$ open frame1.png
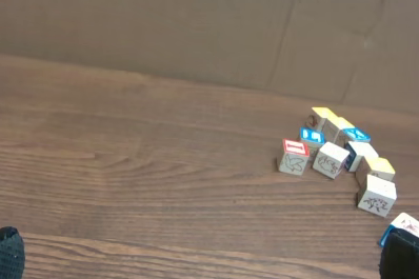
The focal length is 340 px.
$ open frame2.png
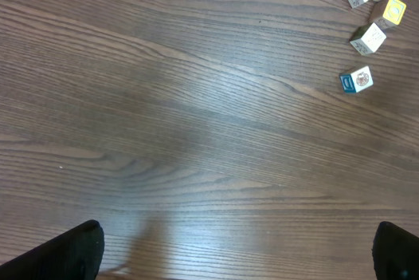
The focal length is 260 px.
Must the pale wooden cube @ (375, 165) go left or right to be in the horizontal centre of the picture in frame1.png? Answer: left
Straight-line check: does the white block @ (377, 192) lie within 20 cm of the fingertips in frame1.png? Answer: No.
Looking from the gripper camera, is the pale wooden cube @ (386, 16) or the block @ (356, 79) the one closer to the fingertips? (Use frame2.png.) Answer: block
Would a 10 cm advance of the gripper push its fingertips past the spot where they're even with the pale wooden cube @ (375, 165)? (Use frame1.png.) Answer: No.
